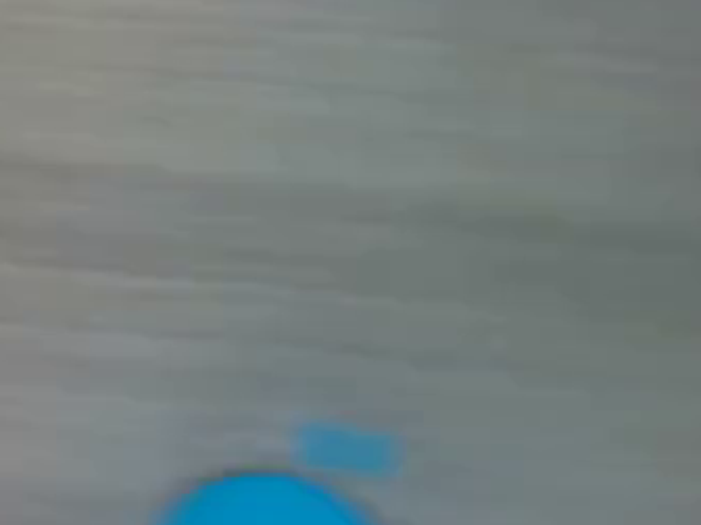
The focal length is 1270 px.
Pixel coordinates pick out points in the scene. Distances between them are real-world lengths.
What distance is there between the point at [336, 505] and the point at [553, 319]?
Answer: about 9.5 cm
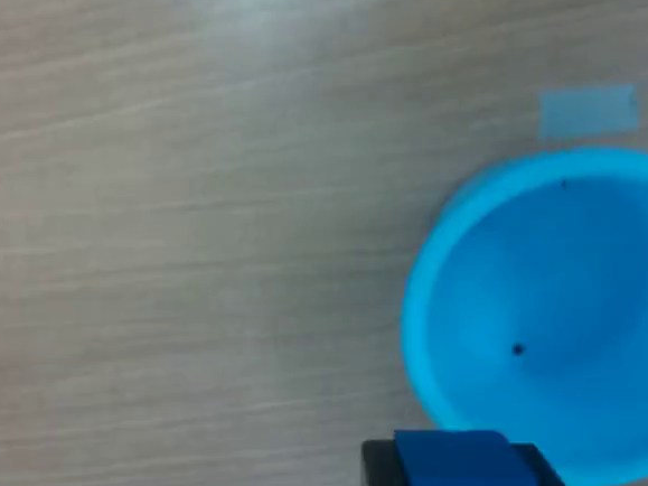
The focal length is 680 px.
What distance is there between the light blue bin located at [538, 312] and the wood-grain table located at [181, 199]?
Answer: about 14.8 cm
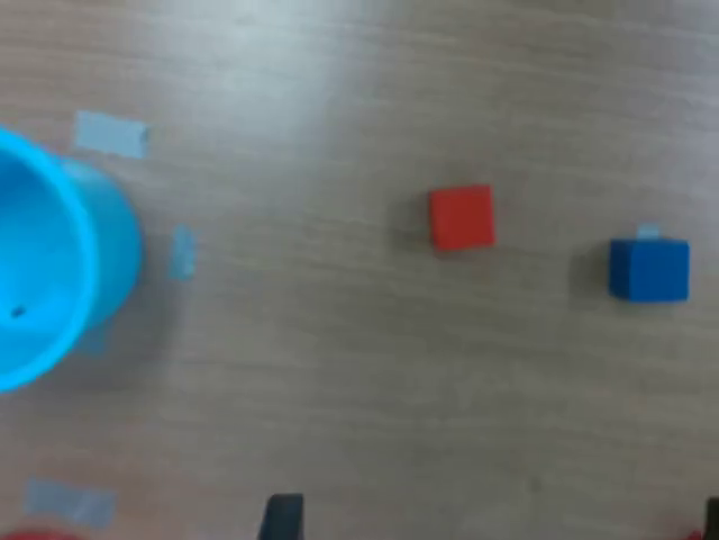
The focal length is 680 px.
What distance is there between the point at [132, 483] and the blue cup located at [45, 270]?
Answer: about 11.0 cm
